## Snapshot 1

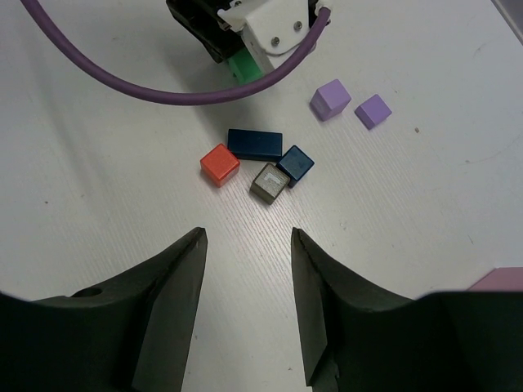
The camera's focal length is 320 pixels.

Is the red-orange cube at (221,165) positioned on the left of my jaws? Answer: Yes
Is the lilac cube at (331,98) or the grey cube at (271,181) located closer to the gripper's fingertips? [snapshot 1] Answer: grey cube
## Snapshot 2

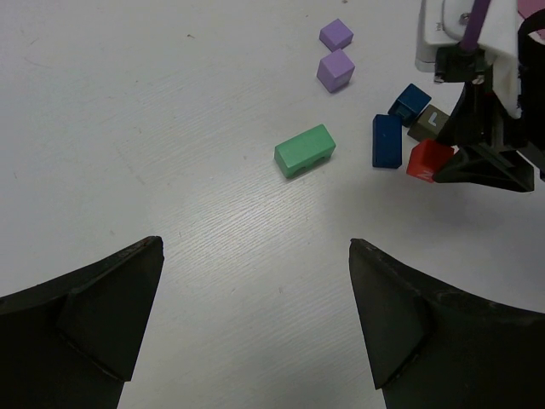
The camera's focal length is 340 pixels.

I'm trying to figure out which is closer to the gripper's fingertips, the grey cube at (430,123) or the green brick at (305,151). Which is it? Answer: green brick
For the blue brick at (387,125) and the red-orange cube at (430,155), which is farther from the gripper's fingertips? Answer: blue brick
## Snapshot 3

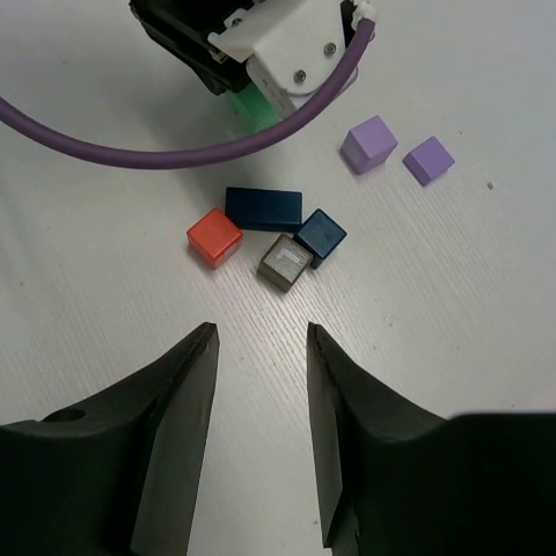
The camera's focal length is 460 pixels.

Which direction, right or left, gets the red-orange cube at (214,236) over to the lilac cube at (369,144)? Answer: right
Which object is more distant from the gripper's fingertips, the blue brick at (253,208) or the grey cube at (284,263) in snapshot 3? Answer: blue brick
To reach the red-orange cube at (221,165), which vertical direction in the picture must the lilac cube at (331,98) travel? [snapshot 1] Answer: down
